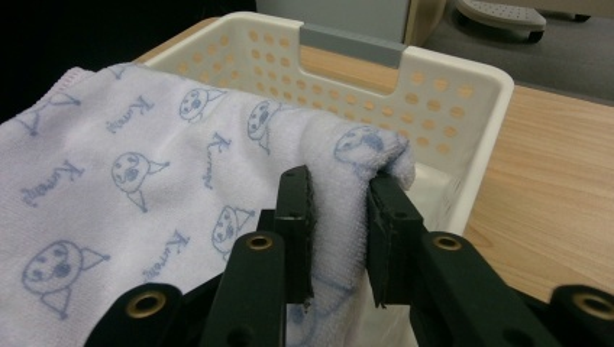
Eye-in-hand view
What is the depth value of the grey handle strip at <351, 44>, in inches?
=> 8 inches
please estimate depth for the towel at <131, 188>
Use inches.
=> 6 inches
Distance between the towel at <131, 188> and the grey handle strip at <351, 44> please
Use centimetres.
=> 16 centimetres
